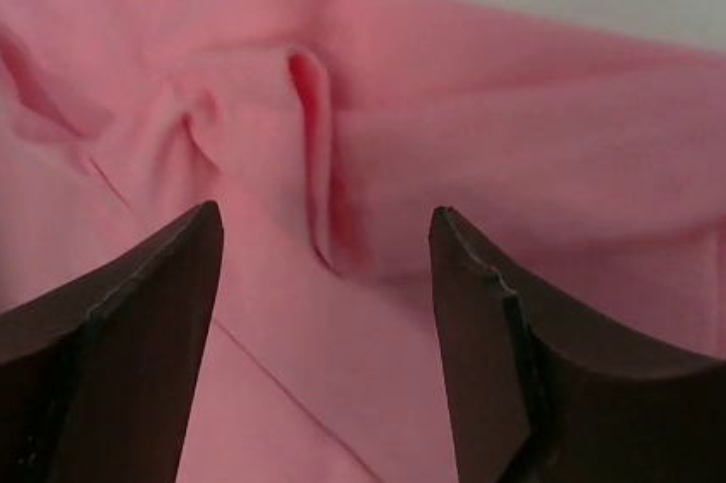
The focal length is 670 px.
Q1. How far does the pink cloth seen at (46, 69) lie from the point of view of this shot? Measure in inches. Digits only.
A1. 9.7

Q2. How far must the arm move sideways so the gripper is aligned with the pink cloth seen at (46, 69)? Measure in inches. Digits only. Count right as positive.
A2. -4.2

